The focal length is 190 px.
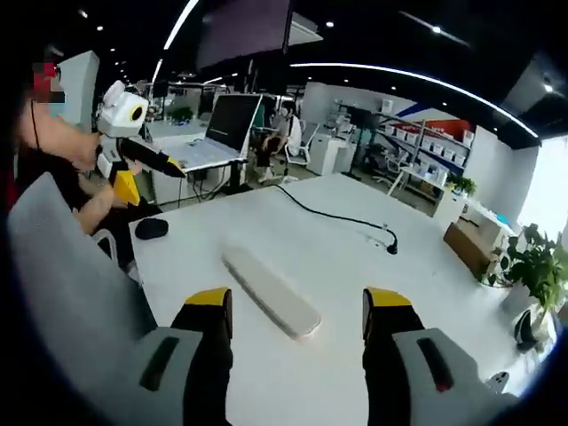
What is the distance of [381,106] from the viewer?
14.140ft

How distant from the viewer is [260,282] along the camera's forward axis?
35.6 centimetres

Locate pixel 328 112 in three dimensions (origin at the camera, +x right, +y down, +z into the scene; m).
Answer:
(1.048, -2.773, 4.824)

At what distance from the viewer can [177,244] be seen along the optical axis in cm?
38.6

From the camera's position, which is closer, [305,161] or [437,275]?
[437,275]

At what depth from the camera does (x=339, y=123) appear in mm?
4380

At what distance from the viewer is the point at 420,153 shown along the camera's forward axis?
13.293ft

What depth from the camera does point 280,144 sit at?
2453 millimetres

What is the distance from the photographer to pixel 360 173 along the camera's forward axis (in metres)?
4.427

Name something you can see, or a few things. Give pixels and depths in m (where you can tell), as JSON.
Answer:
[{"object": "case", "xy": [270, 291], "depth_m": 0.341}, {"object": "grey mesh chair", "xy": [63, 284]}, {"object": "laptop", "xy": [217, 134], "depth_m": 0.749}]

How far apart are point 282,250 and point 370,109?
5471mm

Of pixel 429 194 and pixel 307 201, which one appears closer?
pixel 307 201

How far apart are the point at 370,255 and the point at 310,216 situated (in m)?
0.238

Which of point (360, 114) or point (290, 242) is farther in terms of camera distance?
point (360, 114)

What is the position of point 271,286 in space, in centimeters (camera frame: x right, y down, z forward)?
(-4.2, 15.5, 35.3)

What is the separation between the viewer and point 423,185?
3.750 m

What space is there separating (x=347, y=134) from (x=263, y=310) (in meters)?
4.754

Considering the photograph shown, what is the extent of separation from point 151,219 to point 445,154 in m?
5.663
